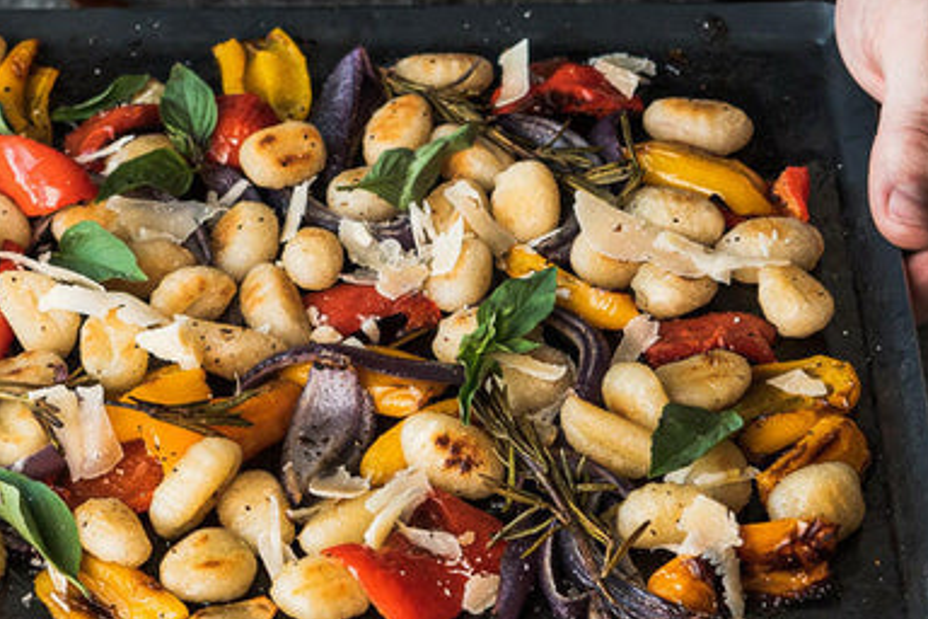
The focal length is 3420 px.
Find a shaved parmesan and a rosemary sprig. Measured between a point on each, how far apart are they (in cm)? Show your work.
Shaved parmesan: at (646, 240), depth ≈ 104.9 cm
Rosemary sprig: at (554, 155), depth ≈ 109.1 cm
Gap across the image ≈ 3.5 cm
Depth gap = 109.1 - 104.9 = 4.2 cm
Distance = √(gap across the image² + depth gap²) = √(3.5² + 4.2²) = 5.5 cm
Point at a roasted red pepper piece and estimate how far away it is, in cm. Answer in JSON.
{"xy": [424, 571], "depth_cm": 95.2}
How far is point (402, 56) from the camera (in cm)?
114.4
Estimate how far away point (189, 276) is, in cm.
103.5
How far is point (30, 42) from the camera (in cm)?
114.5
